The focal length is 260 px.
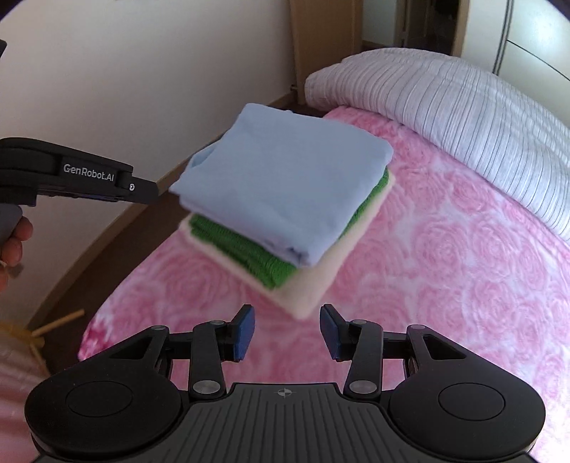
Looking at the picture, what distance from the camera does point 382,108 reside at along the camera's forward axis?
0.562 m

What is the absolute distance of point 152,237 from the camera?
4.073ft

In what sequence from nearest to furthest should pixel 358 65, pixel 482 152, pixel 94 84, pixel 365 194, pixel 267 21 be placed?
1. pixel 365 194
2. pixel 482 152
3. pixel 358 65
4. pixel 94 84
5. pixel 267 21

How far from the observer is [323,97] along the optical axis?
676 millimetres

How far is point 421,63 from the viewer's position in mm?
539

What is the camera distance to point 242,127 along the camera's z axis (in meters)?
0.412

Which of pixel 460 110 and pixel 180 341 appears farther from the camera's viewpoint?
pixel 460 110

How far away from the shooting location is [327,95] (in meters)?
0.660

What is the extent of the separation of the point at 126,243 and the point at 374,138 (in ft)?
4.241

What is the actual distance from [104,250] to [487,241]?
158.8cm

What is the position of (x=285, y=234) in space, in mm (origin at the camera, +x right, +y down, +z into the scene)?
(8, -13, 295)

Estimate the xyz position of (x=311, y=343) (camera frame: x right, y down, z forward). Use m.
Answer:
(0.044, 0.129, 0.339)

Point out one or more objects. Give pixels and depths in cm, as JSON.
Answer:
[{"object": "pink blanket", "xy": [445, 267], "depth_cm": 37.3}, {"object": "white quilt", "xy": [463, 100], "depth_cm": 44.0}]

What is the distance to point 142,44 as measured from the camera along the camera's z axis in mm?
793

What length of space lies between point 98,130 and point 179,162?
528 mm

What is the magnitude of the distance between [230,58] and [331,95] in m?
0.876

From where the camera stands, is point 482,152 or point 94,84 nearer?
point 482,152

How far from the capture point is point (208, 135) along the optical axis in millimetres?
1404
